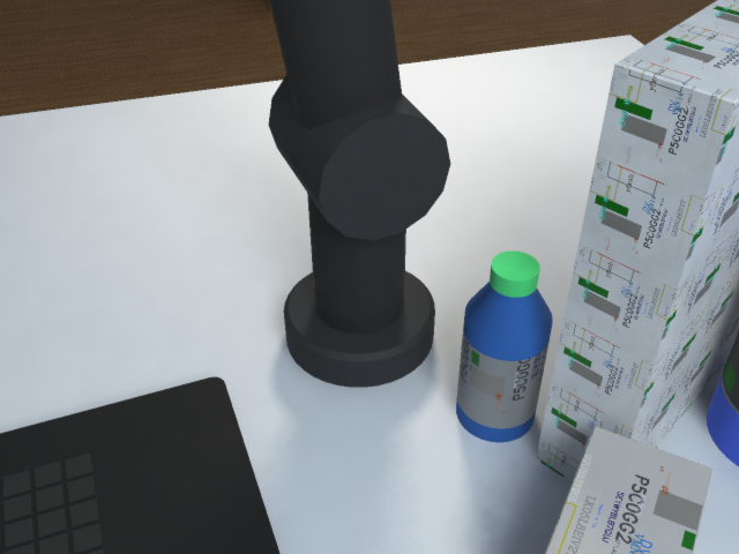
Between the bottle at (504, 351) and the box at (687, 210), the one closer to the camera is the box.
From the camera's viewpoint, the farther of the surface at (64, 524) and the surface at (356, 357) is the surface at (356, 357).
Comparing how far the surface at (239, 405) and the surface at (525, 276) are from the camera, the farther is the surface at (239, 405).
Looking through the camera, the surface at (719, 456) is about 543 mm away.
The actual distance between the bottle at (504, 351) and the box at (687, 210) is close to 164 mm.
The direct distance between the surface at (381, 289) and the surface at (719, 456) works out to 260 mm.
